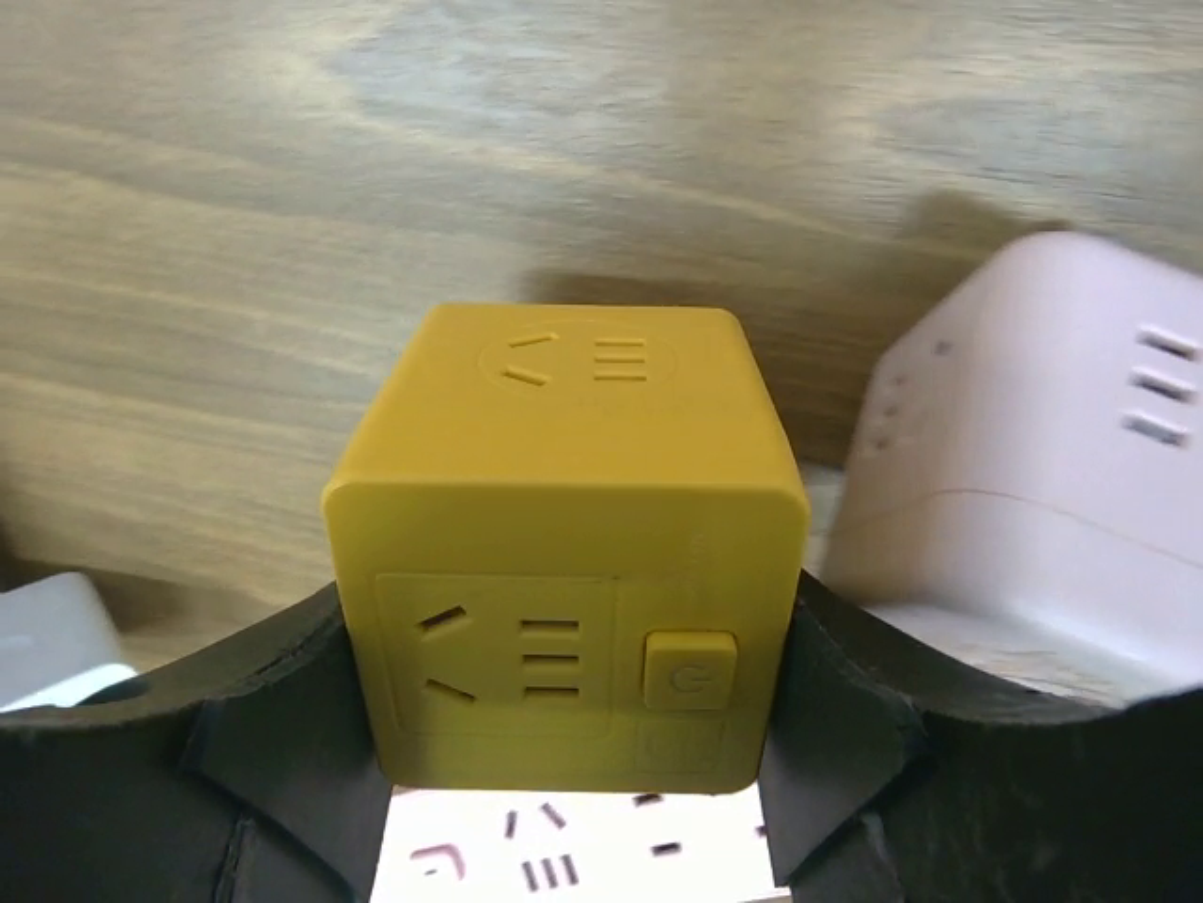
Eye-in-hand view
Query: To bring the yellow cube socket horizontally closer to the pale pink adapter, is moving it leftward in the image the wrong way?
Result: yes
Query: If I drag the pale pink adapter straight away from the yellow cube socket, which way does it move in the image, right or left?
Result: right
